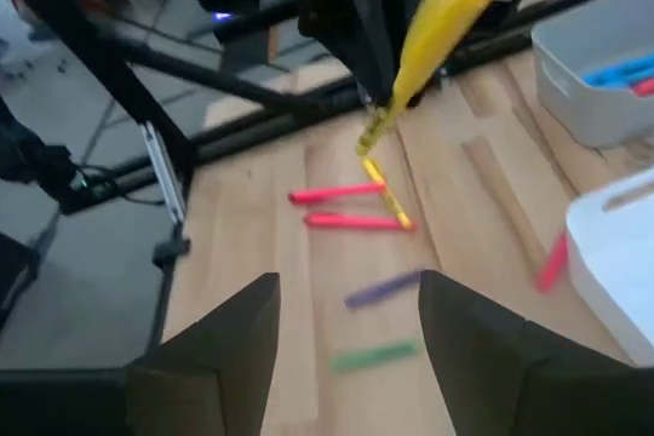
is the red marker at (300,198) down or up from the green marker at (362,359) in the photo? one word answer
up

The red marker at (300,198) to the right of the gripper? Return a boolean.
false

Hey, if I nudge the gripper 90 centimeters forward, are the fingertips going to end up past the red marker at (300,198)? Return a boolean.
true

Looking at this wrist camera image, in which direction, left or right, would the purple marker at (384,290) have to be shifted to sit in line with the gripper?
left

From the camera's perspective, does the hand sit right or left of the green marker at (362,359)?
left

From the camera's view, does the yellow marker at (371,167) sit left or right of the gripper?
right

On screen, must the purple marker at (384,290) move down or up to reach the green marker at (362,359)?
down

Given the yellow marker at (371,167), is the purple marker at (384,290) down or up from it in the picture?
down

